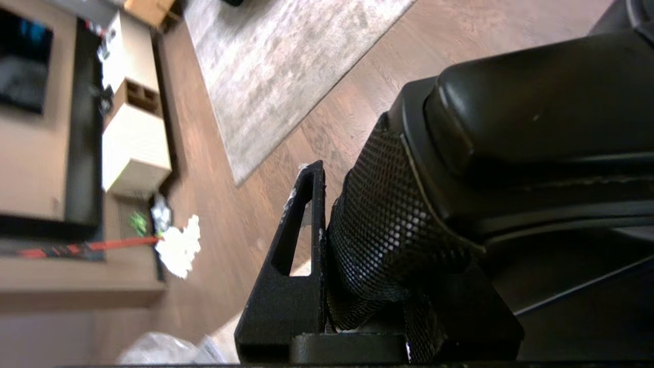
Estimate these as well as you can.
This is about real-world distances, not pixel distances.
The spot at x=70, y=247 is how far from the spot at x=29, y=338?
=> 55 centimeters
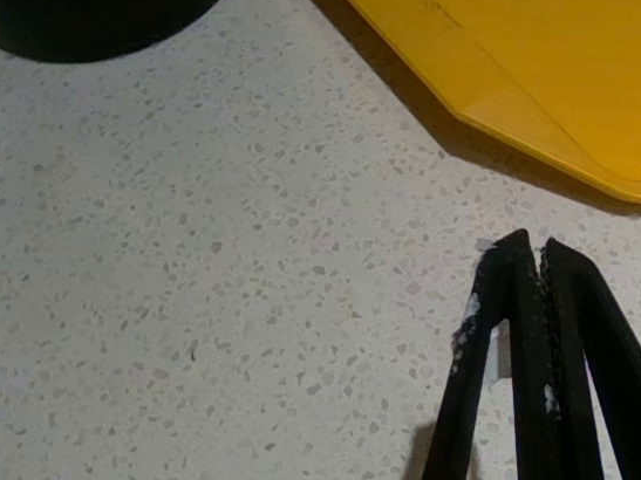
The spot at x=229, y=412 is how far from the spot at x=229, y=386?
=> 1 centimeter
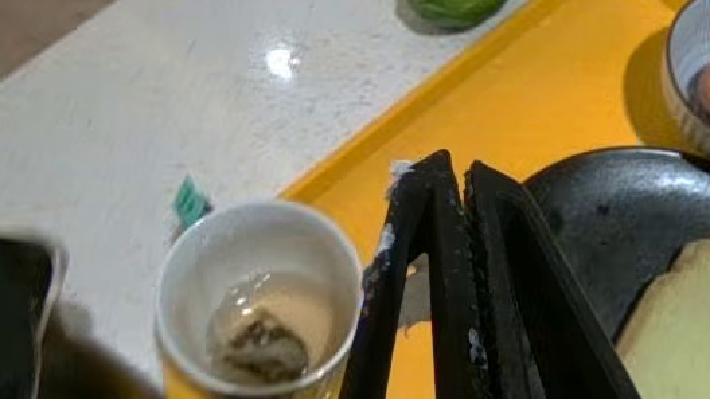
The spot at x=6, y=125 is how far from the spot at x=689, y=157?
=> 41 centimeters
